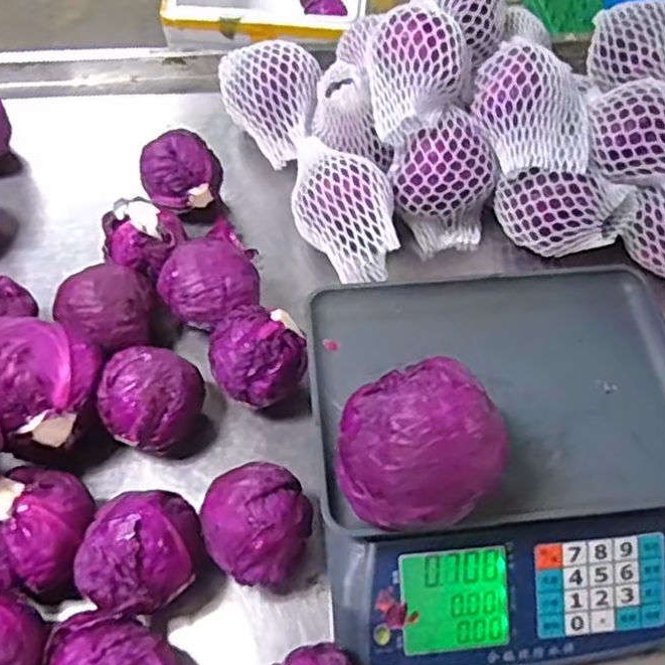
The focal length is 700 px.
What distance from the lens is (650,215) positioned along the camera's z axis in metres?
0.789

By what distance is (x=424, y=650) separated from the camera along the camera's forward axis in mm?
574

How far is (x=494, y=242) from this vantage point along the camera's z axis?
88.7cm

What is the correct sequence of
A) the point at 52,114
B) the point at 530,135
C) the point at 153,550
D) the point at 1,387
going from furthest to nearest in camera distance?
the point at 52,114, the point at 530,135, the point at 1,387, the point at 153,550

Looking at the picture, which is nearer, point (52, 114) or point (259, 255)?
point (259, 255)

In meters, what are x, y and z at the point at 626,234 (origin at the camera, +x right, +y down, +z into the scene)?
(0.346, -0.115, 0.812)

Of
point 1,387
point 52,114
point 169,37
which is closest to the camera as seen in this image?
point 1,387

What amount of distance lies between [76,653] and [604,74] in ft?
2.735

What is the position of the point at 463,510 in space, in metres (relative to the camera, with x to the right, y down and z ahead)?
(0.093, 0.127, 0.496)

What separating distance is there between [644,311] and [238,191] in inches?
20.86

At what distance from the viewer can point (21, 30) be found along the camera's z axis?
239.0cm

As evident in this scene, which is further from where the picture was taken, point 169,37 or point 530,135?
point 169,37

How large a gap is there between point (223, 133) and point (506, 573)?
0.718 meters

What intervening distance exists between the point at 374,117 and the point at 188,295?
0.307 meters

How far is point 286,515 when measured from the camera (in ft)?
1.916

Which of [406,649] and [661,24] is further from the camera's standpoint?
[661,24]

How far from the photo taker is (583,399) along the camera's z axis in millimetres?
618

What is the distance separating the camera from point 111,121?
103.7 cm

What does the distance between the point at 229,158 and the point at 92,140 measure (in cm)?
21.2

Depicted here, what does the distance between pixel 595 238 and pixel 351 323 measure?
0.342m

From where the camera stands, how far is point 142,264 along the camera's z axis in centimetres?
77.3

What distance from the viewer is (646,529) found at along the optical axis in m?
0.574

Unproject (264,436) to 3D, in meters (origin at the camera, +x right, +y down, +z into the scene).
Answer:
(-0.071, 0.108, 0.730)
